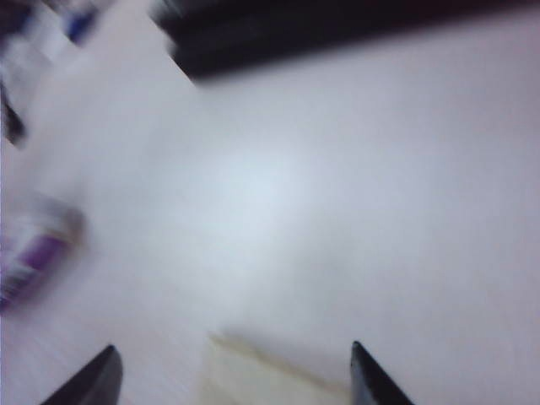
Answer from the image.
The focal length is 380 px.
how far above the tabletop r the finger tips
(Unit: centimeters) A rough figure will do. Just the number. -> 6
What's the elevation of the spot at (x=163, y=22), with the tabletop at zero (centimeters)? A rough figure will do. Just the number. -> 4
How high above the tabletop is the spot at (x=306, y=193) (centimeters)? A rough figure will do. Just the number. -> 0
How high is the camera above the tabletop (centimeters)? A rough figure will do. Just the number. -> 14
